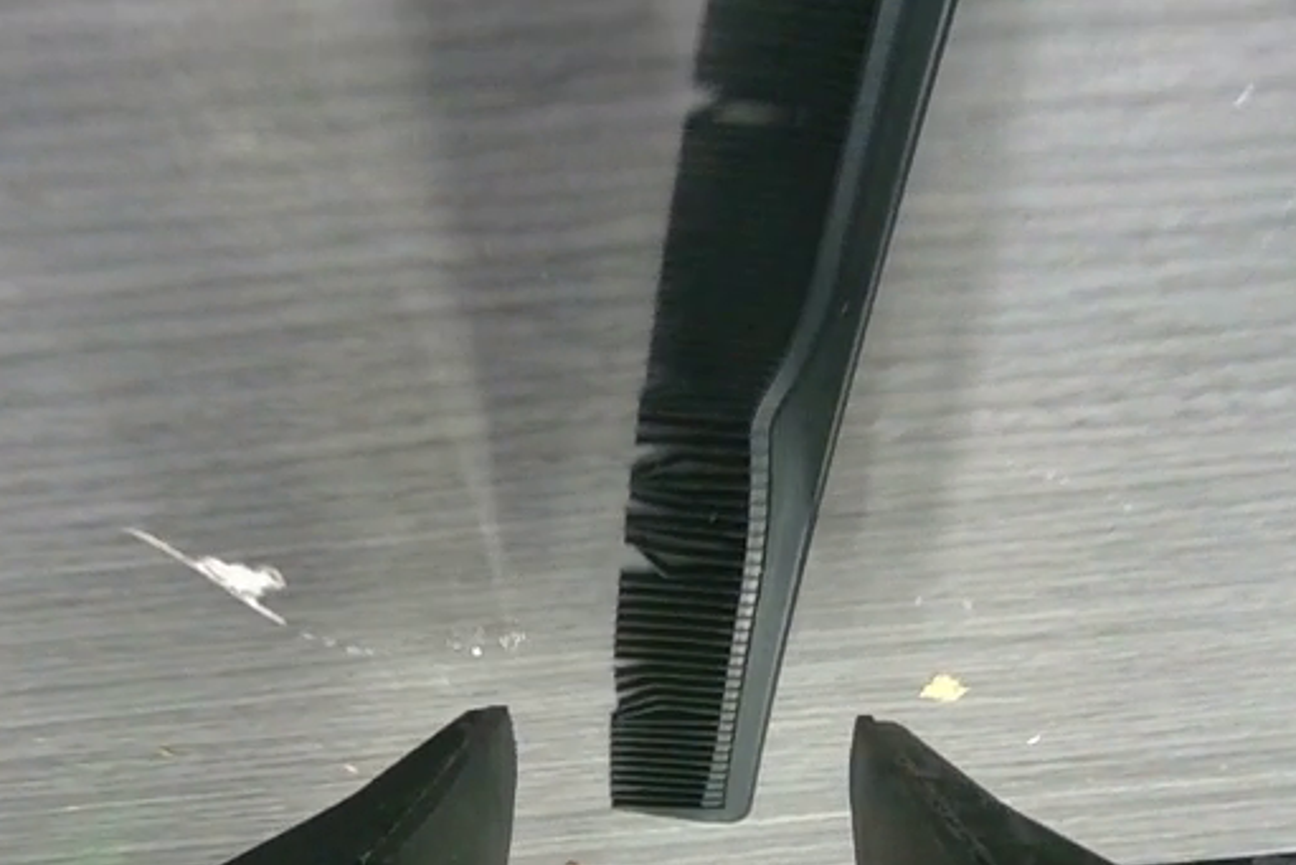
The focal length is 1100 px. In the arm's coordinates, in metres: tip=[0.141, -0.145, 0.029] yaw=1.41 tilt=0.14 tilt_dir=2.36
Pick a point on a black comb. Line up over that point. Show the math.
Black comb: at (812, 52)
Spot straight below the gripper: (665, 637)
Offset right in the image ≈ 0.015 m
Offset up in the image ≈ 0.082 m
Image right, in the arm's axes = (cos(yaw), sin(yaw)) = (cos(1.41), sin(1.41)) = (0.160, 0.987)
Image up, in the arm's axes = (-sin(yaw), cos(yaw)) = (-0.987, 0.160)
Move = offset right * image right + offset up * image up = 0.015 * (0.160, 0.987) + 0.082 * (-0.987, 0.160) = (-0.079, 0.028) m
Goal = tip + move = (0.141, -0.145) + (-0.079, 0.028) = (0.062, -0.117) m
Length of the move = sqrt((-0.079)^2 + 0.028^2) = 0.084 m
Already lined up (within 0.02 m)? 0.084 >= 0.02, so no
